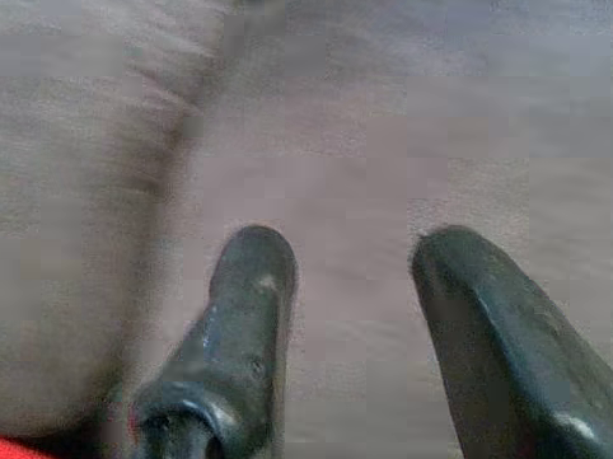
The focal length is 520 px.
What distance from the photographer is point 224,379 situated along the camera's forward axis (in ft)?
0.189

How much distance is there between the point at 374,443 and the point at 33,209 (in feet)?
0.634

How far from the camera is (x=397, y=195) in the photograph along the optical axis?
0.266m

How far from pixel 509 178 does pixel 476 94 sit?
6.3 centimetres

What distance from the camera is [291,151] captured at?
12.19 inches

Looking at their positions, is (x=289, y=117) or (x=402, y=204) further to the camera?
(x=289, y=117)

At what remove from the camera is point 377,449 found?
0.762 feet

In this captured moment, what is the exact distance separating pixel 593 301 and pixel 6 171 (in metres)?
0.274

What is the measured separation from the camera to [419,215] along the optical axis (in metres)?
0.256

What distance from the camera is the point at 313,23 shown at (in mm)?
420

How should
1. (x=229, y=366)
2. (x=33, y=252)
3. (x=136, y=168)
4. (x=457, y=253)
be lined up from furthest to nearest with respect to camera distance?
(x=136, y=168), (x=33, y=252), (x=457, y=253), (x=229, y=366)

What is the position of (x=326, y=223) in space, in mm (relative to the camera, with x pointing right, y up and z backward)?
(10, 3, -271)

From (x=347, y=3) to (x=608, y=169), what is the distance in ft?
0.874

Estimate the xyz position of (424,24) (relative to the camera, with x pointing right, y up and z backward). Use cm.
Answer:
(8.1, 14.1, -35.5)

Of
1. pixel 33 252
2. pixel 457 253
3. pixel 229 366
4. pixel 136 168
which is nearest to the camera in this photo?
pixel 229 366

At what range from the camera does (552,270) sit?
0.749 ft

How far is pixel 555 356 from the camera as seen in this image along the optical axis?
6.3cm

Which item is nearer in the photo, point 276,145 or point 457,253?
point 457,253

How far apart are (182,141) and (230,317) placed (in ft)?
1.047

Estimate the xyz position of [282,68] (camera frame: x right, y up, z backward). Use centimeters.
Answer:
(-1.8, 12.1, -38.2)

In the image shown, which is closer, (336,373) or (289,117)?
(336,373)

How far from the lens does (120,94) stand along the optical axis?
324 millimetres
